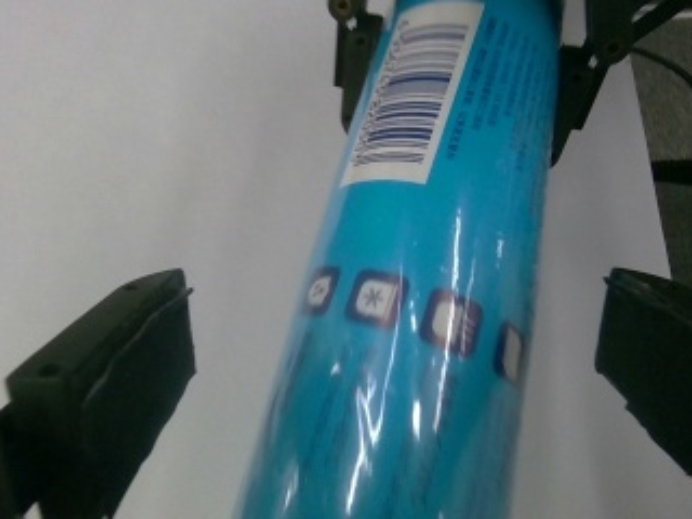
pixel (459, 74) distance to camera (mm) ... 115
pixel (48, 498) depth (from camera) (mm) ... 63
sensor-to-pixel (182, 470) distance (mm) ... 196
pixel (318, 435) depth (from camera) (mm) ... 88
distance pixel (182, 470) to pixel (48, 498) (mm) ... 147
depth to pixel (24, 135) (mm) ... 271
